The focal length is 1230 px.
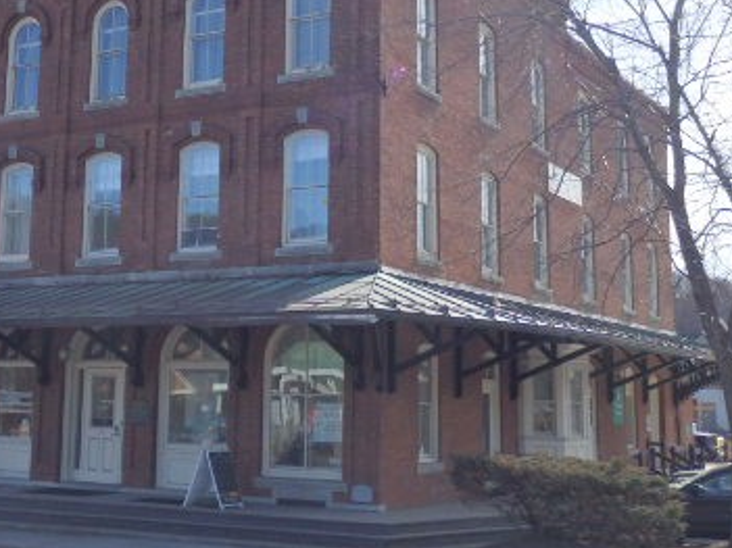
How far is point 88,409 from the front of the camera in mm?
24083

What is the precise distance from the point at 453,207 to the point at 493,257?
221cm

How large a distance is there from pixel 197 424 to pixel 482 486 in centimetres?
668

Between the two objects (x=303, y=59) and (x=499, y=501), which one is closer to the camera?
(x=499, y=501)

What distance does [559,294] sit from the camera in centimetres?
3023

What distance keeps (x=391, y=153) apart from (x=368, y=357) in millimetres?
3713

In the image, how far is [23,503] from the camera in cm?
2083

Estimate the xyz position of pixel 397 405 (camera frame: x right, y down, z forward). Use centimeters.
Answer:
(52, 220, 2111)

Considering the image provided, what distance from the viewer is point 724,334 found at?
18.2 meters

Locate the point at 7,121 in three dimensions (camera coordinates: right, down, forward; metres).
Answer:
(-7.63, -3.23, 25.70)

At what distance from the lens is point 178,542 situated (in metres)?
18.5

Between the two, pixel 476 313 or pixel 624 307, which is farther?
pixel 624 307

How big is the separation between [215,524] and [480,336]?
6.79 metres

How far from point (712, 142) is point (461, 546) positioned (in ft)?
22.6

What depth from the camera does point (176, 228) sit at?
23.3 m

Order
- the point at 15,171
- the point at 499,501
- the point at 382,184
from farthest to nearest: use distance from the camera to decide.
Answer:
the point at 15,171
the point at 382,184
the point at 499,501

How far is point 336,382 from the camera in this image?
838 inches

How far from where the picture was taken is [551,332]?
2129 cm

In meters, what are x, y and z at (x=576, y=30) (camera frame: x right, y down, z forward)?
(3.00, -3.48, 17.65)

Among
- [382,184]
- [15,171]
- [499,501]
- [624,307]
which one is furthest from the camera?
[624,307]

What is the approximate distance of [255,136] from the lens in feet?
74.0

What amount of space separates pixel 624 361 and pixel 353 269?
11015 millimetres

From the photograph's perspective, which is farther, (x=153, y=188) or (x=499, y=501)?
(x=153, y=188)
